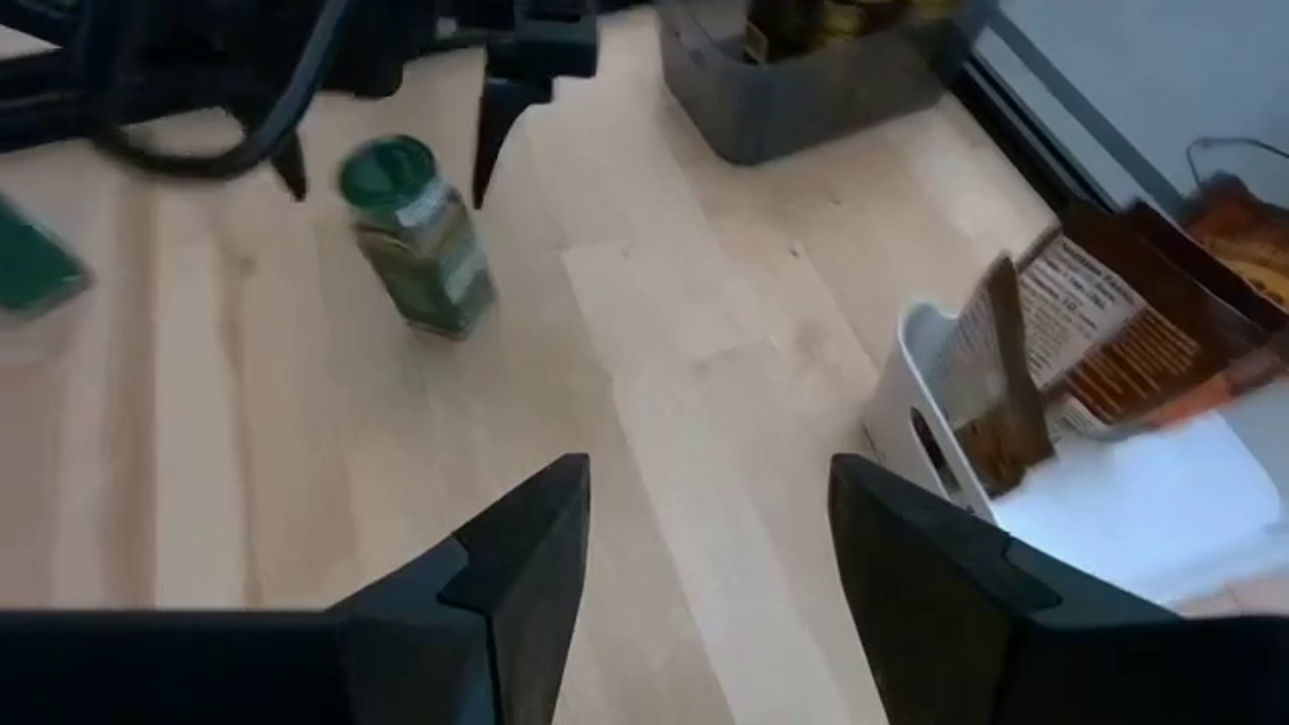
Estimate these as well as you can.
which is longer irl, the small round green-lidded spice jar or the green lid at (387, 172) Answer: small round green-lidded spice jar
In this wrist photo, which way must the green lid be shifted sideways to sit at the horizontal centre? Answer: right
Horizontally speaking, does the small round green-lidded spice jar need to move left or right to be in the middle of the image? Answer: right
